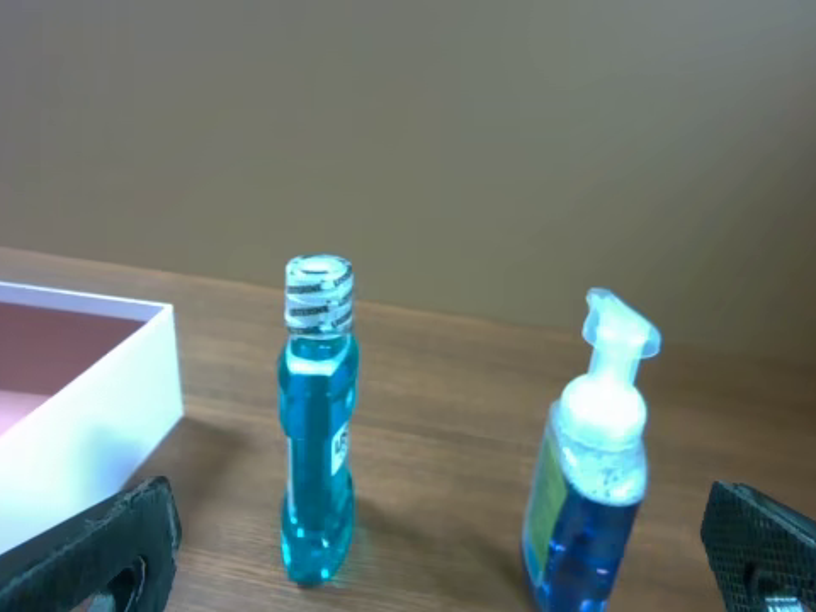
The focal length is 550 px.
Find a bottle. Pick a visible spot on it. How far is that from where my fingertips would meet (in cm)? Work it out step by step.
Where the fingertips would meet: pixel (454, 506), depth: about 9.5 cm
Bottle: pixel (587, 495), depth: about 25.4 cm
Ahead = object depth - fingertip depth = 25.4 - 9.5 = 15.9 cm
Right of the fingertips: about 6.1 cm
Down from the fingertips: about 5.4 cm
Straight-line distance = sqrt(ahead^2 + right^2 + down^2) = sqrt(15.9^2 + 6.1^2 + 5.4^2) = 17.9 cm
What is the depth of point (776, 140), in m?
0.528
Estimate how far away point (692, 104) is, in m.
0.523
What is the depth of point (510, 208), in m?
0.583
